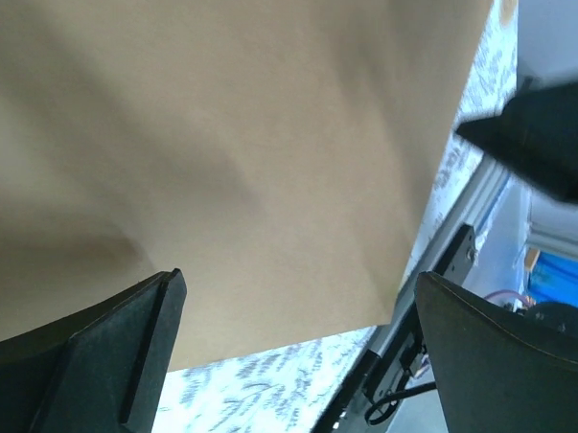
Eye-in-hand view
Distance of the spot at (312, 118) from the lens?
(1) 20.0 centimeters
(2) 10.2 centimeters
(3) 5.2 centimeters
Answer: 1
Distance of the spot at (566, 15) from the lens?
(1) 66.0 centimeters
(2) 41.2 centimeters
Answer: 2
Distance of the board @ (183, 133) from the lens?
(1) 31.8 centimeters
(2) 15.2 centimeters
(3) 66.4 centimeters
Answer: 2
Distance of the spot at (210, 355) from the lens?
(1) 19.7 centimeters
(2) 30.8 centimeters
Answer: 1
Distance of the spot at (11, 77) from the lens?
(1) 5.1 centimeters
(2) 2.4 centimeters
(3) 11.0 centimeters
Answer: 3
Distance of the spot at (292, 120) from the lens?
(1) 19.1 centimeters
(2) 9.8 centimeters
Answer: 1
